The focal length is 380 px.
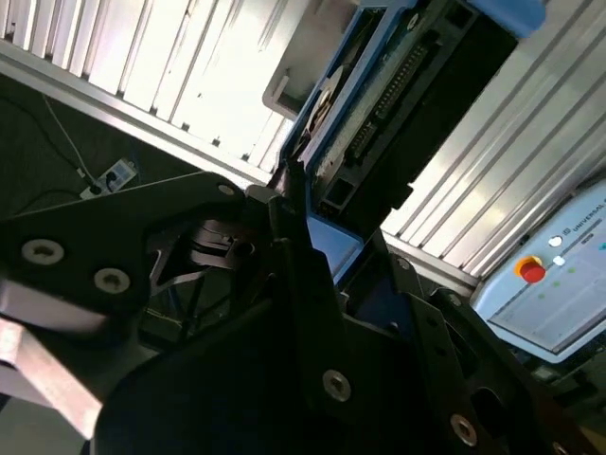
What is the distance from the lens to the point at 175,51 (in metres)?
0.410

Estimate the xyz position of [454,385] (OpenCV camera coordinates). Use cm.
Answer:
(3.2, 3.3, 7.7)

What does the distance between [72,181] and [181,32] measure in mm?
1193

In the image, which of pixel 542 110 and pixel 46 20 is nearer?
pixel 46 20

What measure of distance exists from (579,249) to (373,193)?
21.24 inches

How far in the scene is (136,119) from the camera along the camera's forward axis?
448mm

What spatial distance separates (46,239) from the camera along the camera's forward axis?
66 mm

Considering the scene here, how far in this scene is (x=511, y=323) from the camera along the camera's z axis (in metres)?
0.582

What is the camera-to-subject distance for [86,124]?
1.265m

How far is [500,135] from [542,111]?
0.052 metres

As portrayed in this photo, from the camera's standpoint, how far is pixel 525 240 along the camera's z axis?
52.4 cm

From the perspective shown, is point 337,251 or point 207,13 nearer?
point 337,251

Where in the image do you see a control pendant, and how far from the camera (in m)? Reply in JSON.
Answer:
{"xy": [559, 284], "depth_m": 0.545}

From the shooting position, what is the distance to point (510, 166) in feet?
1.589

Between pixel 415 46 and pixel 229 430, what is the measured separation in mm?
99

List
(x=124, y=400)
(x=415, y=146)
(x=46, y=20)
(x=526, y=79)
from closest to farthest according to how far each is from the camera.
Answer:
(x=124, y=400) → (x=415, y=146) → (x=46, y=20) → (x=526, y=79)

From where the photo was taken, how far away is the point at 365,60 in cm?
13.2

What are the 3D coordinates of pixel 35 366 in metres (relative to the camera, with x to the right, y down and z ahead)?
(-0.044, 0.024, 0.062)
